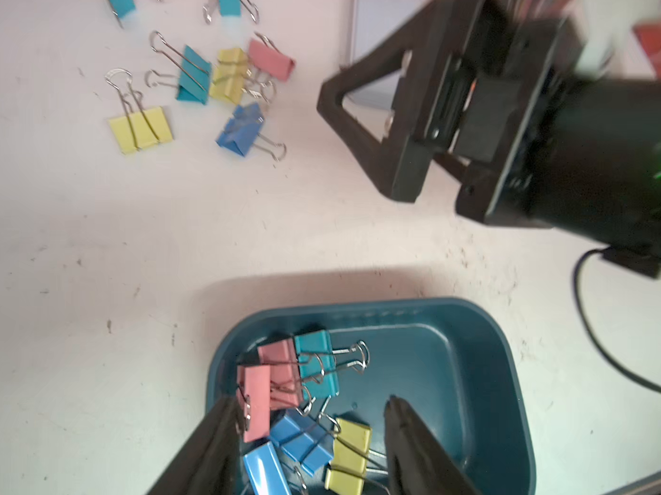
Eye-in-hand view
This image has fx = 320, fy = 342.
Starting your eye at the pink binder clip @ (268, 58) in the image and moving it to the yellow clip @ (154, 114), does your gaze move right or left?
left

Which would a vertical shutter slit moving right-to-left across the frame expose last, the yellow clip @ (154, 114) or the pink binder clip @ (268, 58)?
the yellow clip

For the blue clip @ (262, 462) and the pink binder clip @ (268, 58) to be equally far from the camera by moving only the pink binder clip @ (268, 58), should the pink binder clip @ (268, 58) go away from the camera or toward the camera?
toward the camera

Is `depth(the blue clip @ (262, 462)) - depth(the pink binder clip @ (268, 58))` positive or negative?
negative

